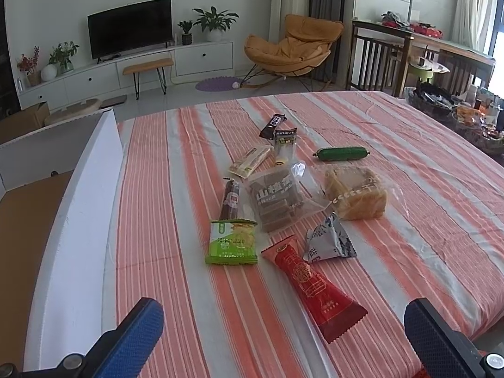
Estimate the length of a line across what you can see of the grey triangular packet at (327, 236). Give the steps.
Physical span: about 4.6 cm
Edge pixels: (325, 217), (330, 258)
Apparent span = sqrt((330 - 325)^2 + (258 - 217)^2) = 41 px
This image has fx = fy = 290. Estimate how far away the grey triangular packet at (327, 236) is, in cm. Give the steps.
Depth = focal length * physical span / apparent span = 290 * 4.6 / 41 = 32.5 cm
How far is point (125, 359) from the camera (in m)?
0.07
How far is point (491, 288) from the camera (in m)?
0.29
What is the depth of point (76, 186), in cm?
24.3
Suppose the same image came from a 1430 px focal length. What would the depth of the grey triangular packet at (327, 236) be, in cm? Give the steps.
Depth = focal length * physical span / apparent span = 1430 * 4.6 / 41 = 160.4 cm
